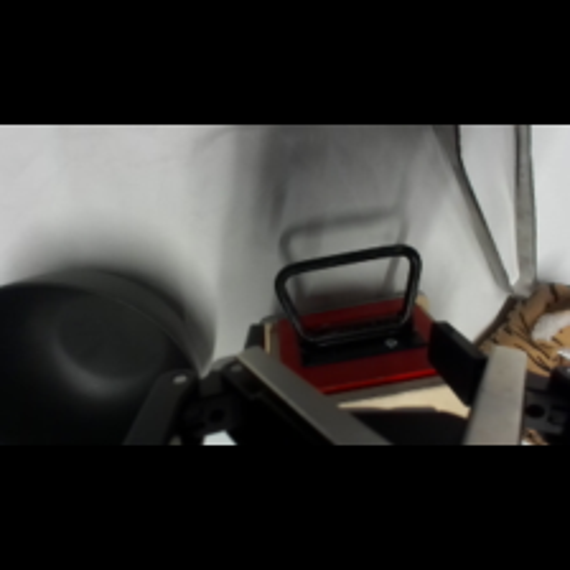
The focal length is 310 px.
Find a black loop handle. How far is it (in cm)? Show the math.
Position in the image: (385, 326)
Edges: (282, 309), (417, 285)
Span in the image = √((417 - 282)² + (309 - 285)²) = 137 px
Actual span ≈ 10.1 cm
Depth = focal length × actual span / span in the image = 310 × 10.1 / 137 = 22.9 cm
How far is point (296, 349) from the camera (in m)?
0.238
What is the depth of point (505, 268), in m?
0.273
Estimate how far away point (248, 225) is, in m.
0.245
